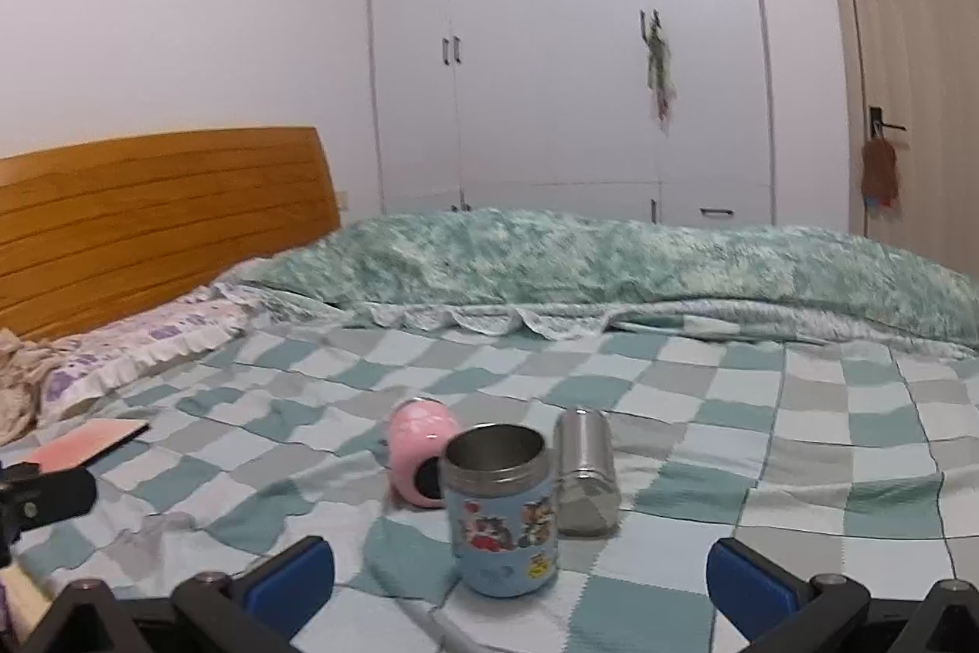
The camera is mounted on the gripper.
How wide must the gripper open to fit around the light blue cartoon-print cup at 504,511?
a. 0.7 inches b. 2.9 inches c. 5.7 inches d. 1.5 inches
b
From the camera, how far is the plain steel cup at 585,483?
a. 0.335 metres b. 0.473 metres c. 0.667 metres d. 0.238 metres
b
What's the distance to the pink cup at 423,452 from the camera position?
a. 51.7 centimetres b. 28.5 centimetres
a
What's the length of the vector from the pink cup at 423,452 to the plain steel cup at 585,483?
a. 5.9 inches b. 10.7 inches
a
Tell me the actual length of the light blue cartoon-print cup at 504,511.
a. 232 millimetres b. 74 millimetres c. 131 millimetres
c
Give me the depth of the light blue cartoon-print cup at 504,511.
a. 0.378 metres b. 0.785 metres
a
